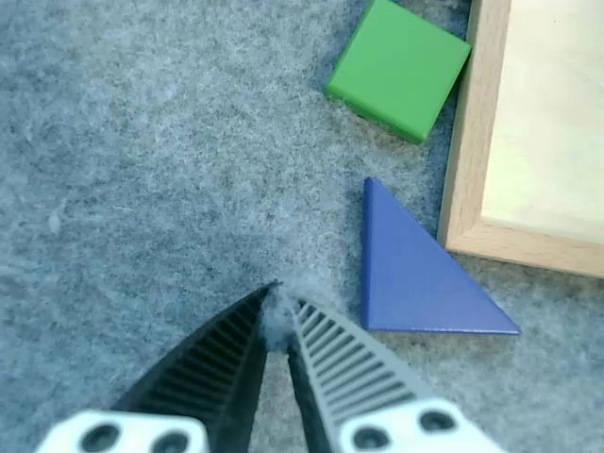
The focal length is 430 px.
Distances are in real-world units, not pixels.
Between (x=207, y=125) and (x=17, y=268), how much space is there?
0.242ft

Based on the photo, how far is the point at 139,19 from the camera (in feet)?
0.459

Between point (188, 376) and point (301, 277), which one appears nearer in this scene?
point (188, 376)

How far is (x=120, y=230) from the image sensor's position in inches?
5.29

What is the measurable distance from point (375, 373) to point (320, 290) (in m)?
0.048

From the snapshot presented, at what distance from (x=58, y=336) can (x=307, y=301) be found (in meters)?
0.078

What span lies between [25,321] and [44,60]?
0.272 feet

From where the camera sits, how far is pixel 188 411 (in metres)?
0.081

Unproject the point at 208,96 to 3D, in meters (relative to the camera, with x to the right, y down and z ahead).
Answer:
(-0.030, -0.042, 0.138)

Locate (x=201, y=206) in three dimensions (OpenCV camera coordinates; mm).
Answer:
(-32, -6, 136)

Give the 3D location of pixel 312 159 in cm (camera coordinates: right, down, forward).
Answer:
(0.4, -2.2, 13.7)

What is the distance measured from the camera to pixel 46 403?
0.427ft

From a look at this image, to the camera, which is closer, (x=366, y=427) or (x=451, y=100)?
(x=366, y=427)

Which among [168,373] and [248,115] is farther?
[248,115]

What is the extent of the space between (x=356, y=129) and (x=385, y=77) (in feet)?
0.059

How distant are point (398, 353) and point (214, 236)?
6.8 centimetres

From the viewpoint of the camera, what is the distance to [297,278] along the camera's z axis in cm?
13.4

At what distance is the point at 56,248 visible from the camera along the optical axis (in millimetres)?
134

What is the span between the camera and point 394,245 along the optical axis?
4.96 inches

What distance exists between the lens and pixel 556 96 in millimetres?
139

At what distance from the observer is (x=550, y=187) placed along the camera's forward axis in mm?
137
